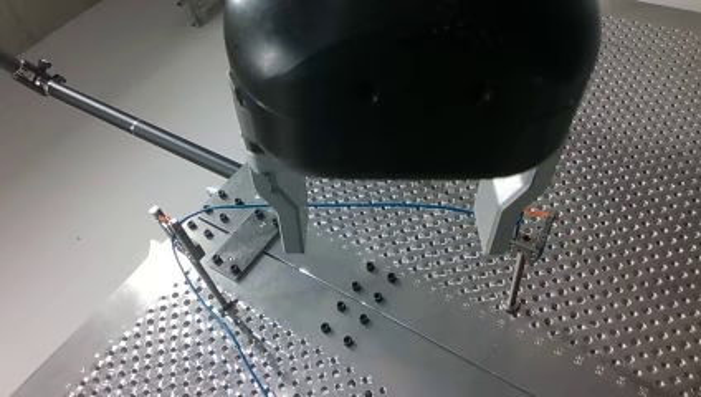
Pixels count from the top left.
more remote of pixel (x=104, y=209) and the dark rod at (x=141, y=128): pixel (x=104, y=209)
distance to pixel (x=397, y=242) minus distance to pixel (x=313, y=358): 3.2 inches
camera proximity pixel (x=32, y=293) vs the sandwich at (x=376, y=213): sandwich not visible
pixel (x=35, y=325) z distance from camera: 56.2 inches
